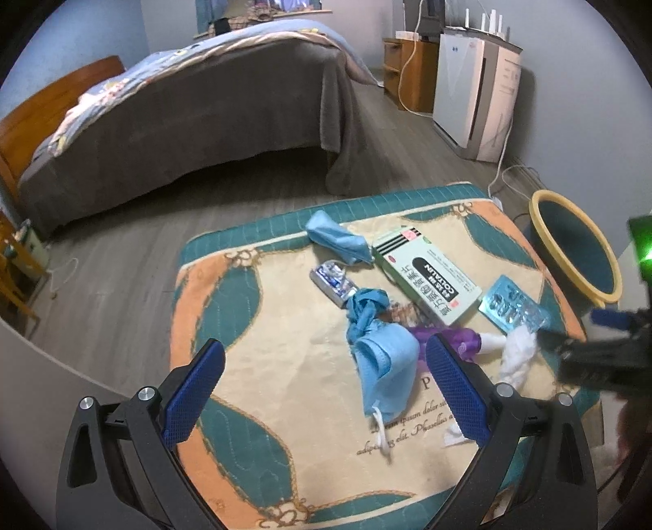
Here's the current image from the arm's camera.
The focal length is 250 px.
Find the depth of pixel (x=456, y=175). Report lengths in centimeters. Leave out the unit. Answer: 81.3
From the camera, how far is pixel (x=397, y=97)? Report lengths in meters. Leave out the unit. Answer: 1.275
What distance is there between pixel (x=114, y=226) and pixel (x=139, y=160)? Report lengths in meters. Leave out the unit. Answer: 0.332
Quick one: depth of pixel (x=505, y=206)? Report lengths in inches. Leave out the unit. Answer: 27.6
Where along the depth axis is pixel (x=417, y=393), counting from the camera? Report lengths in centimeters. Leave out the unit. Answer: 20.3
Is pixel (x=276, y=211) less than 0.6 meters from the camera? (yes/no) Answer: No.
